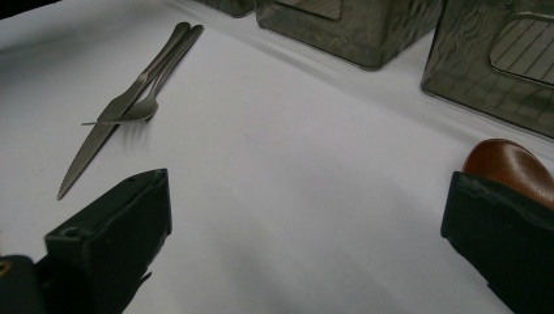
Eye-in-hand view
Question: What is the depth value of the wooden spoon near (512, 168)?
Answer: Roughly 13.4 cm

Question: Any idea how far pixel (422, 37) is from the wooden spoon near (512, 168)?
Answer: Roughly 15.9 cm

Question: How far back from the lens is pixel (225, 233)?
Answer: Roughly 14.6 cm

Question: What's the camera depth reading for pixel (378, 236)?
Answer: Roughly 13.3 cm

